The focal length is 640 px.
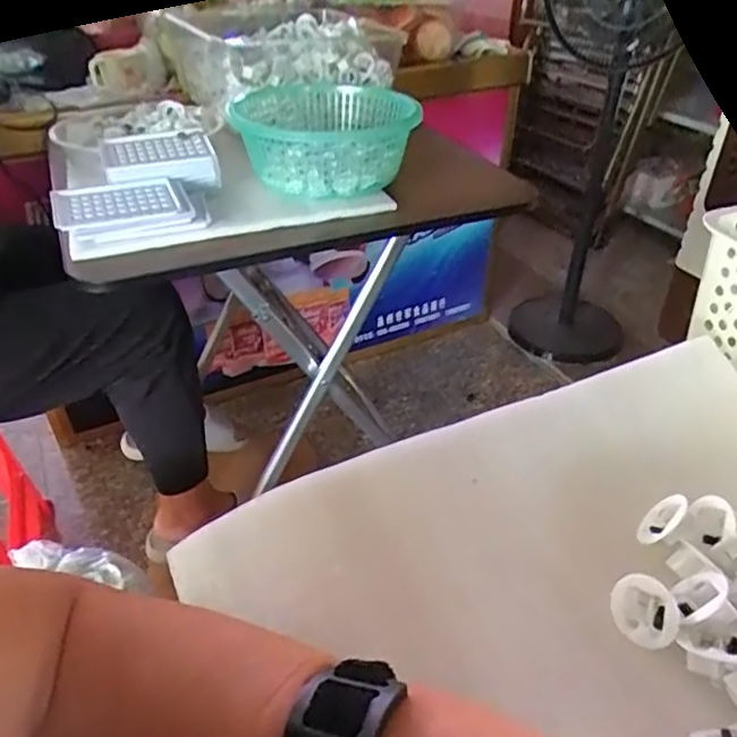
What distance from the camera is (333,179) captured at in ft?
2.545

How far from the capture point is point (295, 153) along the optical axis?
73.7 centimetres

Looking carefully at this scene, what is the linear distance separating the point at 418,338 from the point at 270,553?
1.373m

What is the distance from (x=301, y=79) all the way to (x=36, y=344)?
0.541 metres

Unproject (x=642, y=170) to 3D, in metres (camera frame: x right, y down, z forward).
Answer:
(0.994, -0.718, 2.311)

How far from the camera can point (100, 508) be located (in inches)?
51.89

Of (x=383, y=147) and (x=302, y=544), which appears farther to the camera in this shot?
(x=383, y=147)

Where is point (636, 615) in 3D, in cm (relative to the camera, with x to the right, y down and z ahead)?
(13.0, 12.0, 30.9)

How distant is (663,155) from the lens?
232.1 cm

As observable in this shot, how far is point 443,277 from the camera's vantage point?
166.7cm

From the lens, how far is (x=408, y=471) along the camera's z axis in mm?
368

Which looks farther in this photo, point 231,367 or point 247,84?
point 231,367

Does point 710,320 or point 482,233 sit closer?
point 710,320

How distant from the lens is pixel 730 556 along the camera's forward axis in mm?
322

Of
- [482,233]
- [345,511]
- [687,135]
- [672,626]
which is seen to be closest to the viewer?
[672,626]

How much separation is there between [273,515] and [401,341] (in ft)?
4.468

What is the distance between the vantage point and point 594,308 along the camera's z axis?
175.4 cm

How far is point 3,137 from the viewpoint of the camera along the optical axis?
43.13 inches

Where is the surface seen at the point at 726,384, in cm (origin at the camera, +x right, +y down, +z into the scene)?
(23.0, 1.1, 40.9)

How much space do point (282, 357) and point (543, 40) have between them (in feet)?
5.244

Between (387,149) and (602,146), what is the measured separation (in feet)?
4.418

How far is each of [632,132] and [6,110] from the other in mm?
1746

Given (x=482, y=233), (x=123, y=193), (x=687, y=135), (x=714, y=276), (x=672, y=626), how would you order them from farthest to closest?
1. (x=687, y=135)
2. (x=482, y=233)
3. (x=123, y=193)
4. (x=714, y=276)
5. (x=672, y=626)
